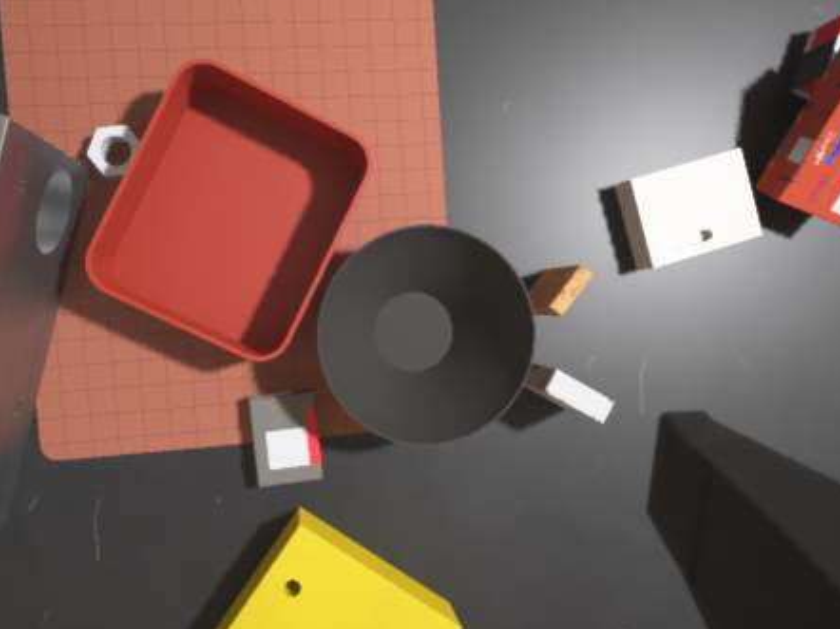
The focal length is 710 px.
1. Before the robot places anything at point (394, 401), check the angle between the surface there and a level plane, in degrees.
54
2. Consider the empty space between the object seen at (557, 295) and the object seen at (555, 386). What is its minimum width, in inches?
1.1
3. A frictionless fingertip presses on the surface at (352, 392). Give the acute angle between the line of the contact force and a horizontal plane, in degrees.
31
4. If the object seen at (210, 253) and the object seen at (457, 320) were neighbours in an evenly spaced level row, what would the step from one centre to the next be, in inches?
4.6
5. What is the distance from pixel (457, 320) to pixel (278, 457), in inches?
5.0
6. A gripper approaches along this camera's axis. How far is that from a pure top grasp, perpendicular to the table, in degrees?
10
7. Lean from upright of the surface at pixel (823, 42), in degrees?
0
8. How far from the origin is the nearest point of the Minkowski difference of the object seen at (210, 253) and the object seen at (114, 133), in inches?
0.2
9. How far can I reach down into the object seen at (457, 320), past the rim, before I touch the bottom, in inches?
1.9
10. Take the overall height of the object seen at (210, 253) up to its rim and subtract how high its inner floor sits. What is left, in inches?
1.6
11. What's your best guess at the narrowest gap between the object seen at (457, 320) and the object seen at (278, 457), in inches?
1.2
